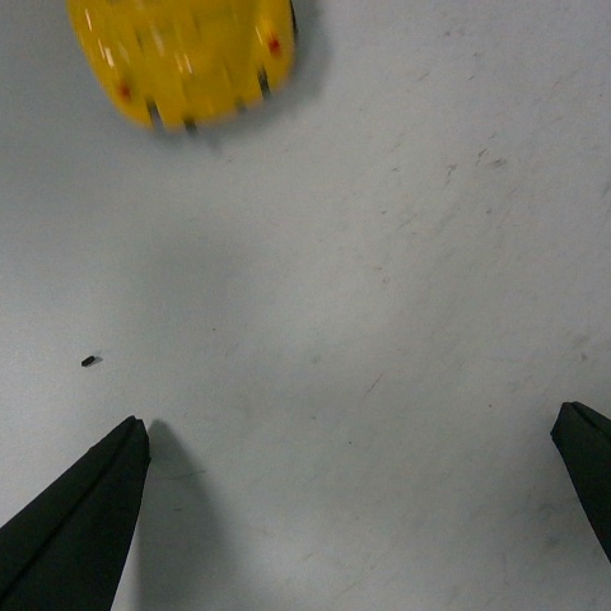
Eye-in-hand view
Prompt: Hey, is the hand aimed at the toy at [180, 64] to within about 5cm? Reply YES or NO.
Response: NO

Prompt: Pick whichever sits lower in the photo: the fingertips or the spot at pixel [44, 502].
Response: the spot at pixel [44, 502]

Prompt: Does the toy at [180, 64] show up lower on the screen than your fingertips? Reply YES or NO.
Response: NO

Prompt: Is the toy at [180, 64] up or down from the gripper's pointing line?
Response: up

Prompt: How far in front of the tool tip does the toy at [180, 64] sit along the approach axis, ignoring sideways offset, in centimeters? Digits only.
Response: 3.8

